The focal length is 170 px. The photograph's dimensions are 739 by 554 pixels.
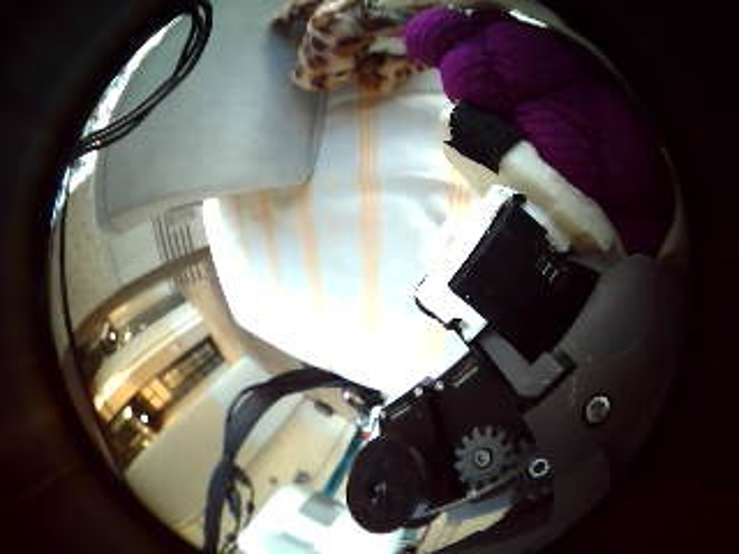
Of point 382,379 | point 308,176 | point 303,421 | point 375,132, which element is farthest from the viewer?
point 303,421

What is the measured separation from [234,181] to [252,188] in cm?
1.9

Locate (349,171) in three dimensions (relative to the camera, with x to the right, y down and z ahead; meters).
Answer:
(-0.013, -0.078, 0.124)

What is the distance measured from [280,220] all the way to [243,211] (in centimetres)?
7.8

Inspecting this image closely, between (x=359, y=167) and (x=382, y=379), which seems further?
(x=382, y=379)

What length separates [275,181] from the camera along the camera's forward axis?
11.0 centimetres

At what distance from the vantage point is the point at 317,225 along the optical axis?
15.5cm

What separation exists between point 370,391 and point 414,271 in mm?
314

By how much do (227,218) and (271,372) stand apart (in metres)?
3.76

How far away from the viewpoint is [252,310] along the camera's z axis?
0.927 ft

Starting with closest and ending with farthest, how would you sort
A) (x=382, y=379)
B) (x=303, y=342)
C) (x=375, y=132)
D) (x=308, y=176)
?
(x=375, y=132) → (x=308, y=176) → (x=382, y=379) → (x=303, y=342)

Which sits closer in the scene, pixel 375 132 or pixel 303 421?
pixel 375 132

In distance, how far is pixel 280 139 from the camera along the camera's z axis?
96 mm

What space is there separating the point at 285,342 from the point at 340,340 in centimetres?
13.6

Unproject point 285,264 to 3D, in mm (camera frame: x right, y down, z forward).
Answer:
(-96, -9, 195)

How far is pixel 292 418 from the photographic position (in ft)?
7.35

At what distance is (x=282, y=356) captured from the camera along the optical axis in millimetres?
2199

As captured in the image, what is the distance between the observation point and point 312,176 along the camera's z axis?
0.14 m

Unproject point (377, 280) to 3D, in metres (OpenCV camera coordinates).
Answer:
(0.009, 0.007, 0.151)

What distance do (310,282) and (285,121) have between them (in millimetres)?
153

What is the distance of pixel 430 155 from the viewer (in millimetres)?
98

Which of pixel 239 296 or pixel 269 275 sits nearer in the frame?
pixel 269 275

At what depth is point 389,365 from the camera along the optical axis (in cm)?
19.0
